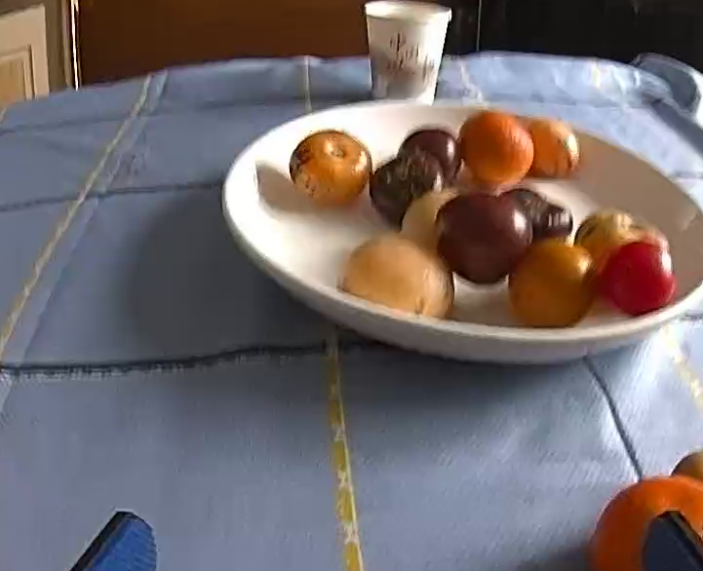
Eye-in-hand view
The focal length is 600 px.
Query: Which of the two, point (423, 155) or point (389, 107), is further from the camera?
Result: point (389, 107)
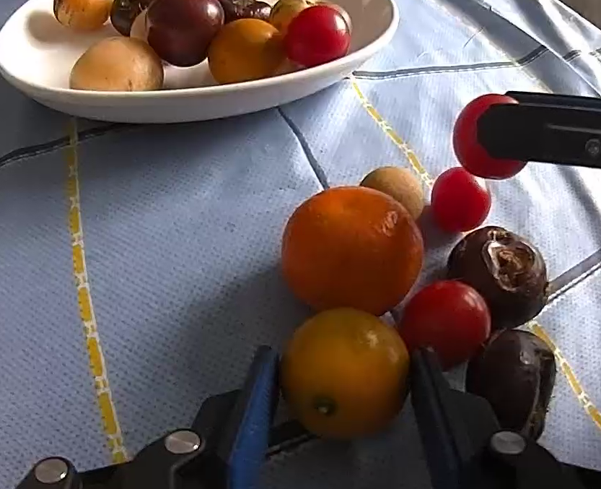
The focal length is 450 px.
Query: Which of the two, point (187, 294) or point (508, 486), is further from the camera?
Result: point (187, 294)
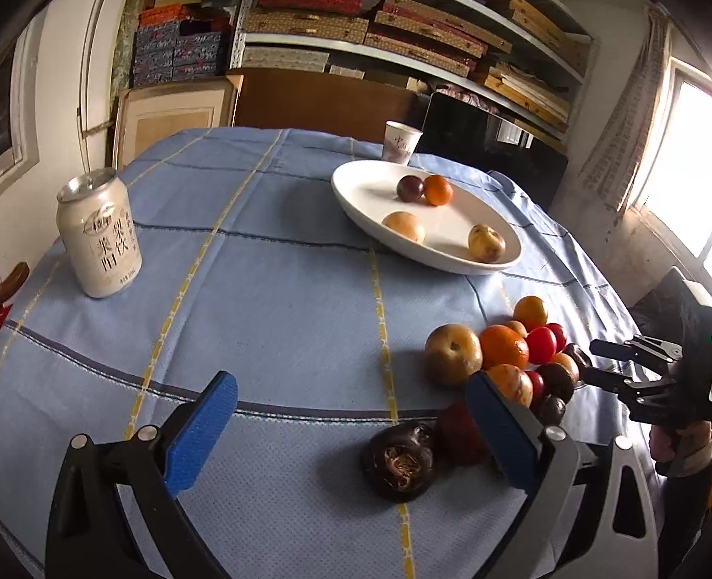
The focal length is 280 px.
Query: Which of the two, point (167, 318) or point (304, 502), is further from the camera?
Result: point (167, 318)
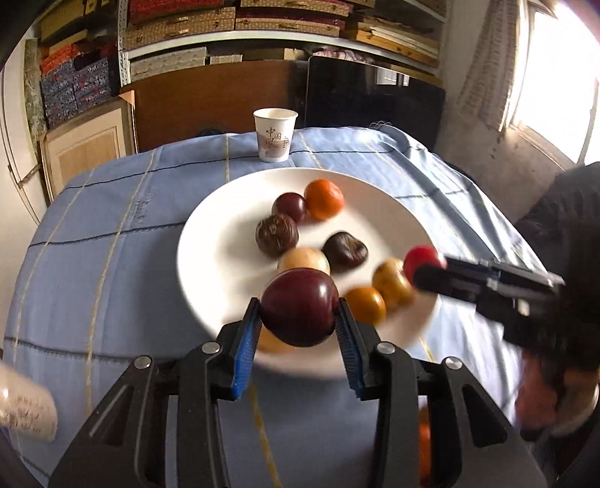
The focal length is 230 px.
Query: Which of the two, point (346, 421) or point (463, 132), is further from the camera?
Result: point (463, 132)
